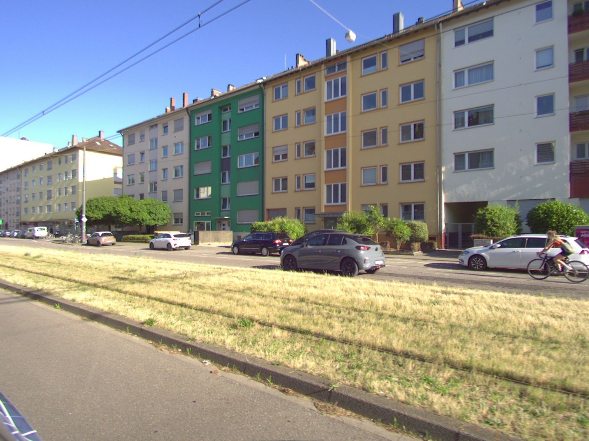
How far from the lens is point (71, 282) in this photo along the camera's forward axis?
28.5 ft

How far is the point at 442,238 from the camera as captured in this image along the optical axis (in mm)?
24987

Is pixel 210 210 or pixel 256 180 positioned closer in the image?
pixel 256 180

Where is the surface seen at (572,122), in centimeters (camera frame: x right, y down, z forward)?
(1570, -535, 2087)

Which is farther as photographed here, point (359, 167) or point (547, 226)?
point (359, 167)

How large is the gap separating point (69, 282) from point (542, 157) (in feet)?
80.1

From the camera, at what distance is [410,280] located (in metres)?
11.2

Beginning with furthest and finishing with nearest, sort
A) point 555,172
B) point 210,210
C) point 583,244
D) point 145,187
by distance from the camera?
point 145,187
point 210,210
point 555,172
point 583,244

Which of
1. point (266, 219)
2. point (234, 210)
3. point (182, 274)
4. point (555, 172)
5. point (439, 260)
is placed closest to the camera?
point (182, 274)

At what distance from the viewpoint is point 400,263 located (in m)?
11.4

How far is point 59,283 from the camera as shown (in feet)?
28.3

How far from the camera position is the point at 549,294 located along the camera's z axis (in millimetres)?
8870

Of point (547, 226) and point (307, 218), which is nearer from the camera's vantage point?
point (547, 226)

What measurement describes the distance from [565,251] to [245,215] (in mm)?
27980

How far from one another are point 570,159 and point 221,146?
1217 inches

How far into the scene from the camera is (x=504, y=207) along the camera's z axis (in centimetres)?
2287

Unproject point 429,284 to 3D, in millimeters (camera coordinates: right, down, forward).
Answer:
(3679, 1691, 10030)

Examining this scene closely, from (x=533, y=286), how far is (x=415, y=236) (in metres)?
13.9

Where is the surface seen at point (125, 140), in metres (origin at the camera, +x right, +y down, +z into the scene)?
(-24.51, -11.22, 52.87)

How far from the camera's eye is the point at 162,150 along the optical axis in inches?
1846

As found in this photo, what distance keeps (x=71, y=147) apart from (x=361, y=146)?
64967 millimetres

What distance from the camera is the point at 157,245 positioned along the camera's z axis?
3014 cm

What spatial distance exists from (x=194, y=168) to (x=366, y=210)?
74.1 ft
